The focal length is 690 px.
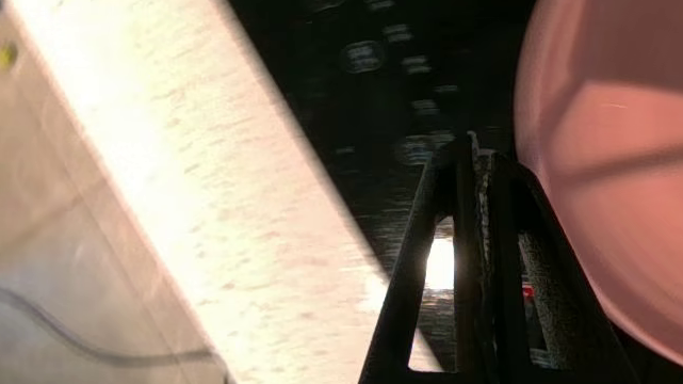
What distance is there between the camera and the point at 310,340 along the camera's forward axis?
335mm

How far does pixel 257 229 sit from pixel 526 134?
14.0 centimetres

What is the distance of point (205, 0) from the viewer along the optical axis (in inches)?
12.48

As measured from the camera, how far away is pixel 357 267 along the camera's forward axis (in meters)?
0.316

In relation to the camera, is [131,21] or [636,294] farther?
[131,21]

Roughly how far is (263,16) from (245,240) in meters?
0.105

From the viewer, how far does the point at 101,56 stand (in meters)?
0.342

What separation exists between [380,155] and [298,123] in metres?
0.040

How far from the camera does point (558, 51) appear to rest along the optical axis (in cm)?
24.9

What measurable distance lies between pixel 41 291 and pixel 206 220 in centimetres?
157.6

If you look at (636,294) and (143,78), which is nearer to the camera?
(636,294)

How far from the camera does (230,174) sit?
0.331 meters

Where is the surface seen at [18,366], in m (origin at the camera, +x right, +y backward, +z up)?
(-0.805, -1.816, -0.438)

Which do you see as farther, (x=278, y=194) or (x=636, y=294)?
(x=278, y=194)

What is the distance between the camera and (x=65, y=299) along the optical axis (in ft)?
5.693

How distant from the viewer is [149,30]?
0.330 m

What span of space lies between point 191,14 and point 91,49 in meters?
0.058

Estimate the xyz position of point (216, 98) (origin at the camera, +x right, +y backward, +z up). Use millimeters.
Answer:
(-56, -325, 43)

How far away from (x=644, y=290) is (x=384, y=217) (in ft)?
0.366

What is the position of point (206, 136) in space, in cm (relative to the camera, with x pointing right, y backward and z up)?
(-6.2, -33.1, 2.6)

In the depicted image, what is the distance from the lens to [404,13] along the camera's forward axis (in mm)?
283
